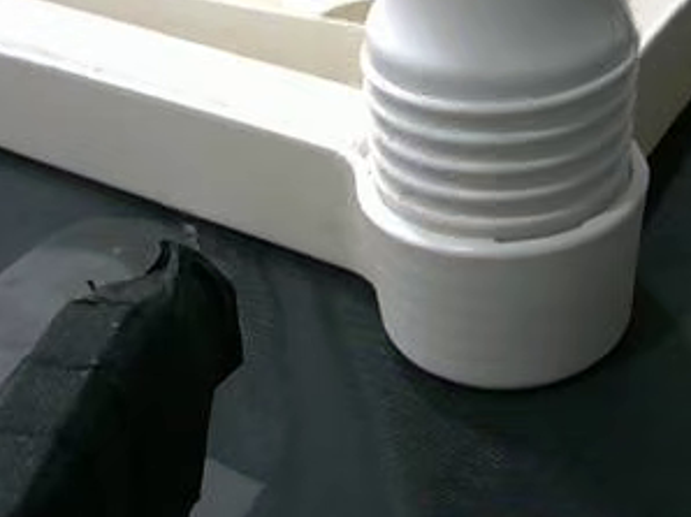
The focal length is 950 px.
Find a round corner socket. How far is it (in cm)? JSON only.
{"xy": [488, 314], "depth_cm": 16.7}
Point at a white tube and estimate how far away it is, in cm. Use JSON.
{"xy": [502, 59], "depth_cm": 15.0}
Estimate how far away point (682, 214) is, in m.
0.229
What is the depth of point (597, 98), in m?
0.157
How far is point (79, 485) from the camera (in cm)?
6.8
